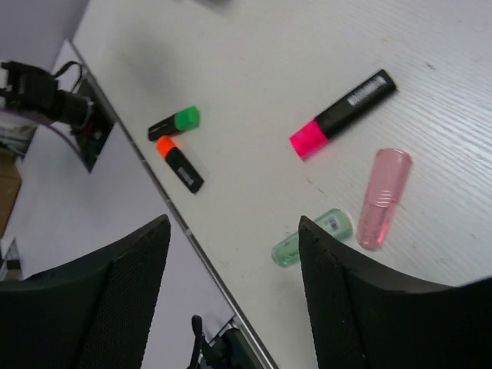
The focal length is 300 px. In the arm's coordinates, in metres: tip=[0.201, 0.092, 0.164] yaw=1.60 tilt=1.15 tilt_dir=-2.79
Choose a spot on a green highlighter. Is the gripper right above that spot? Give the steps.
Green highlighter: pixel (335, 222)
Spot straight below the gripper: (339, 229)
Gap right in the image ≈ 0.001 m
Gap up in the image ≈ 0.006 m
Image right, in the arm's axes = (cos(yaw), sin(yaw)) = (cos(1.60), sin(1.60)) = (-0.029, 1.000)
Image up, in the arm's axes = (-sin(yaw), cos(yaw)) = (-1.000, -0.029)
Move = gap right × image right + gap up × image up = 0.001 × (-0.029, 1.000) + 0.006 × (-1.000, -0.029) = (-0.006, 0.001) m
Target = tip + move = (0.201, 0.092) + (-0.006, 0.001) = (0.195, 0.093) m
Distance to move = √((-0.006)² + 0.001²) = 0.006 m
Lined up (within 0.02 m)? 0.006 < 0.02, so yes
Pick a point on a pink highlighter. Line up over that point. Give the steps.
Pink highlighter: pixel (392, 164)
Spot straight below the gripper: (339, 229)
Gap right in the image ≈ 0.051 m
Gap up in the image ≈ 0.052 m
Image right, in the arm's axes = (cos(yaw), sin(yaw)) = (cos(1.60), sin(1.60)) = (-0.029, 1.000)
Image up, in the arm's axes = (-sin(yaw), cos(yaw)) = (-1.000, -0.029)
Move = gap right × image right + gap up × image up = 0.051 × (-0.029, 1.000) + 0.052 × (-1.000, -0.029) = (-0.053, 0.049) m
Target = tip + move = (0.201, 0.092) + (-0.053, 0.049) = (0.148, 0.141) m
Distance to move = √((-0.053)² + 0.049²) = 0.072 m
Lined up before the move (within 0.02 m)? 0.072 ≥ 0.02, so no
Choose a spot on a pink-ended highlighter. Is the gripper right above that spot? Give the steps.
Pink-ended highlighter: pixel (332, 122)
Spot straight below the gripper: (339, 229)
Gap right in the image ≈ 0.003 m
Gap up in the image ≈ 0.098 m
Image right, in the arm's axes = (cos(yaw), sin(yaw)) = (cos(1.60), sin(1.60)) = (-0.029, 1.000)
Image up, in the arm's axes = (-sin(yaw), cos(yaw)) = (-1.000, -0.029)
Move = gap right × image right + gap up × image up = 0.003 × (-0.029, 1.000) + 0.098 × (-1.000, -0.029) = (-0.098, 0.000) m
Target = tip + move = (0.201, 0.092) + (-0.098, 0.000) = (0.103, 0.092) m
Distance to move = √((-0.098)² + 0.000²) = 0.098 m
Lined up (within 0.02 m)? 0.098 ≥ 0.02, so no
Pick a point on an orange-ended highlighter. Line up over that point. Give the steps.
Orange-ended highlighter: pixel (174, 157)
Spot straight below the gripper: (339, 229)
Gap right in the image ≈ -0.219 m
Gap up in the image ≈ 0.098 m
Image right, in the arm's axes = (cos(yaw), sin(yaw)) = (cos(1.60), sin(1.60)) = (-0.029, 1.000)
Image up, in the arm's axes = (-sin(yaw), cos(yaw)) = (-1.000, -0.029)
Move = gap right × image right + gap up × image up = -0.219 × (-0.029, 1.000) + 0.098 × (-1.000, -0.029) = (-0.092, -0.222) m
Target = tip + move = (0.201, 0.092) + (-0.092, -0.222) = (0.109, -0.130) m
Distance to move = √((-0.092)² + (-0.222)²) = 0.240 m
Lined up before the move (within 0.02 m)? 0.240 ≥ 0.02, so no
